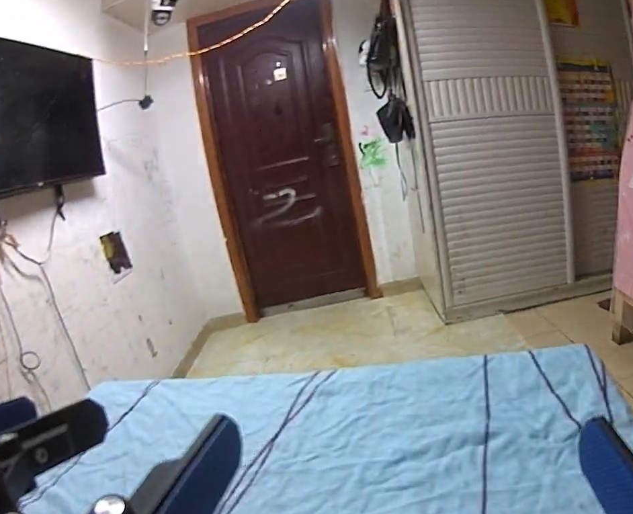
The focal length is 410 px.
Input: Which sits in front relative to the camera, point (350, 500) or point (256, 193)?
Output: point (350, 500)
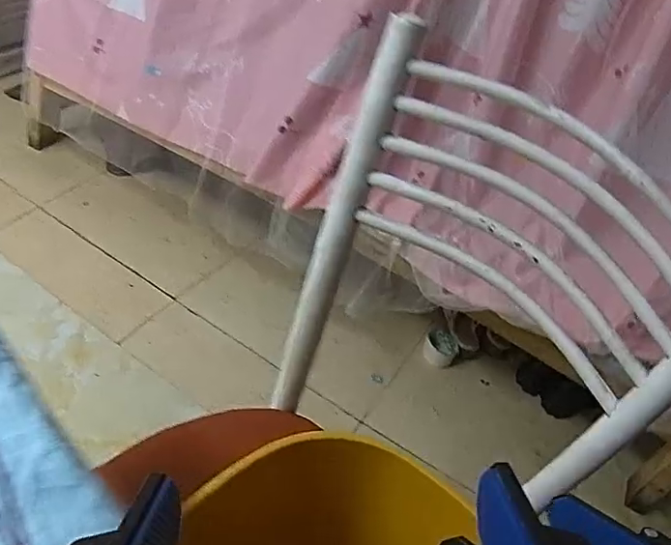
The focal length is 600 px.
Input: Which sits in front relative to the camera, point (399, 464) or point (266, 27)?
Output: point (399, 464)
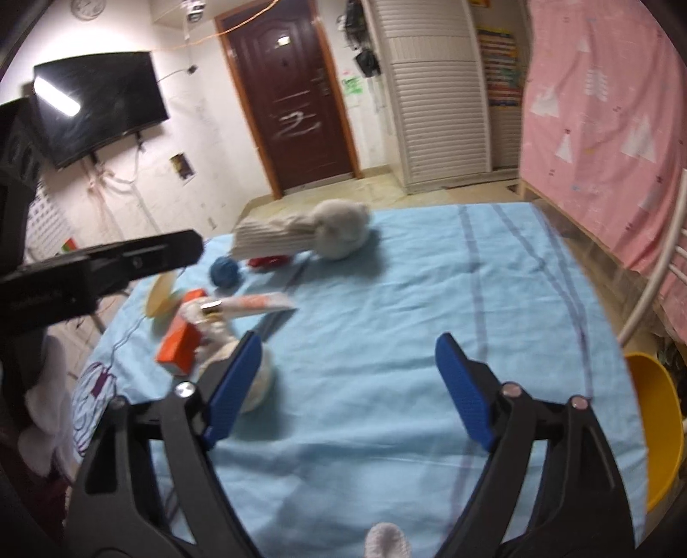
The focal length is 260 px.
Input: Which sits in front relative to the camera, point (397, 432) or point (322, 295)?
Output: point (397, 432)
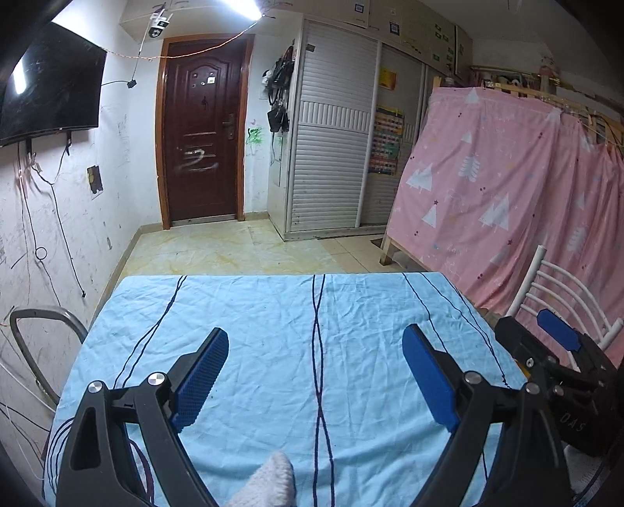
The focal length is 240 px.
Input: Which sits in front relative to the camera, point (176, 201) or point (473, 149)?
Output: point (473, 149)
